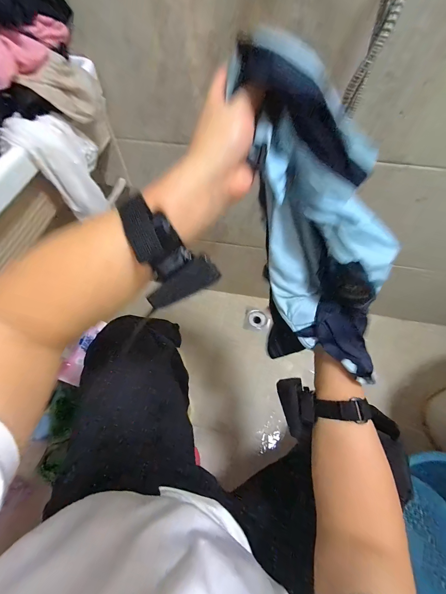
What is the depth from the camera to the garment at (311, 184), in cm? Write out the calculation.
Edge pixels: (290, 34), (345, 370)
Real span across the view ≈ 36.7 cm
Span in the image = √((345 - 290)² + (370 - 34)²) = 340 px
Focal length ≈ 260 px
Distance = focal length × real span / span in the image = 260 × 36.7 / 340 = 28.1 cm
